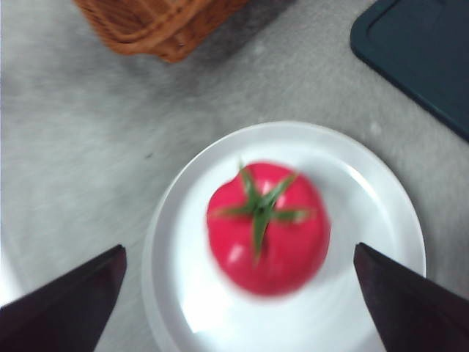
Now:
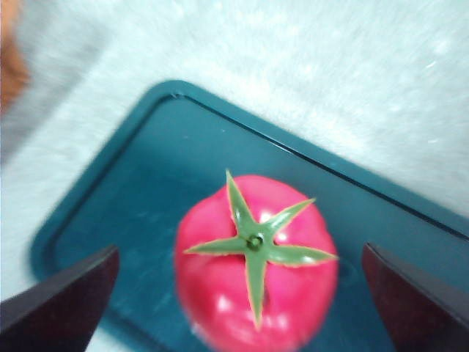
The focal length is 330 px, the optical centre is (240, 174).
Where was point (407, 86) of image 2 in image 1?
out of view
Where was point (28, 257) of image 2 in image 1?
[344, 37]
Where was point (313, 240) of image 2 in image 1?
moved
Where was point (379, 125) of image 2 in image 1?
out of view
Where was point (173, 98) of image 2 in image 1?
out of view
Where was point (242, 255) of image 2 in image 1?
moved
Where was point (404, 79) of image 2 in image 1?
out of view
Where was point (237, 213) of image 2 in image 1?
moved
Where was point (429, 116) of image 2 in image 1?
out of view
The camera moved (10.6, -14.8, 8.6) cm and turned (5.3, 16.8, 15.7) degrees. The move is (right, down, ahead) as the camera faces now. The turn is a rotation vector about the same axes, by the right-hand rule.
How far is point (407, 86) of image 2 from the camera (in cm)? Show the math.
Match in image 1: out of view, so can't triangulate
Estimated depth ≈ 22.9 cm
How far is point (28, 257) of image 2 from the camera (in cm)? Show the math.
Match in image 1: (344, 37)
Lens distortion: small
With the camera's turn undone = (344, 37) rotated by (-5.3, -16.8, -15.7) degrees = (210, 66)
Disparity in y = 66 − 257 = -191 px
Pixels from centre = 66 − 174 = -108 px
Depth = (focal length × move down − pixels from centre × move ahead) ÷ disparity = (330 × (-14.8) − (-108) × 8.6) ÷ (-191) = (-4884 − (-928.8)) ÷ (-191) = -3955.2 ÷ (-191) = 20.7 cm
